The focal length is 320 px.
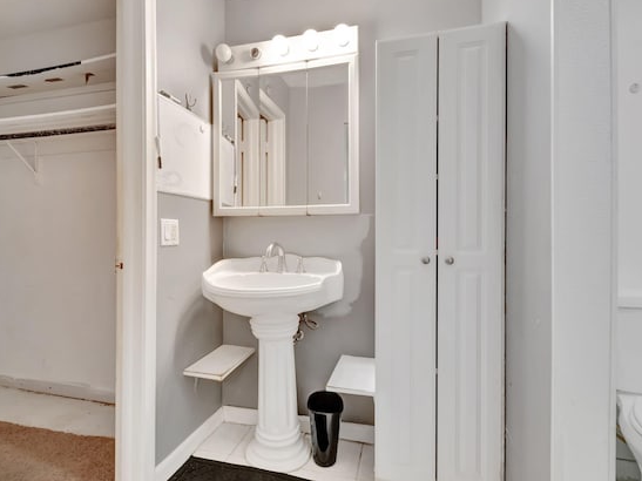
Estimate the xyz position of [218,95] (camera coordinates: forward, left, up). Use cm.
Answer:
(180, 57, 81)

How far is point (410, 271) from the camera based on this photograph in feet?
4.15

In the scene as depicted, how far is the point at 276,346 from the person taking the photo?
151 cm

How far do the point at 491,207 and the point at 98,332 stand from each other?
236 centimetres

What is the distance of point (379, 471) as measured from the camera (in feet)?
4.26

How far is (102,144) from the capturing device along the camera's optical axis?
203cm

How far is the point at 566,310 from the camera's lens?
0.84 meters

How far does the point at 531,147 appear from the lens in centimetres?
102

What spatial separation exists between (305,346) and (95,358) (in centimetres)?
142

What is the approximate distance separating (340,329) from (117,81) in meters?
1.52

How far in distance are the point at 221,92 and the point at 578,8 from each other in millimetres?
1573

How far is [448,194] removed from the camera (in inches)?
48.6

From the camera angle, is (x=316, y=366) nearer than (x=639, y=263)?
No

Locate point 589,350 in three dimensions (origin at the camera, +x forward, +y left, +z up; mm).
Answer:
(827, -679, -278)

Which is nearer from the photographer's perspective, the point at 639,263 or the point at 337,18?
the point at 639,263

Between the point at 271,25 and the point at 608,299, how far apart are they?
1977mm

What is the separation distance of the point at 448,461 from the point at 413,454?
0.13 meters

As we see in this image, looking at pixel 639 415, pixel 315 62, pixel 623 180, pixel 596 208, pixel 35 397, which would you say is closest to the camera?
pixel 596 208

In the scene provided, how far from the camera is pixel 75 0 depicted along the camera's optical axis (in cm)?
179

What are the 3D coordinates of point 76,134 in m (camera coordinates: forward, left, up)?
(1.98, 1.52, 0.66)

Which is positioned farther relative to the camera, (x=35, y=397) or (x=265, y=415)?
(x=35, y=397)

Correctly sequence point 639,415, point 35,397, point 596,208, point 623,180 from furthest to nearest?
1. point 35,397
2. point 623,180
3. point 639,415
4. point 596,208

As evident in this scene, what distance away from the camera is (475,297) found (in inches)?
47.8
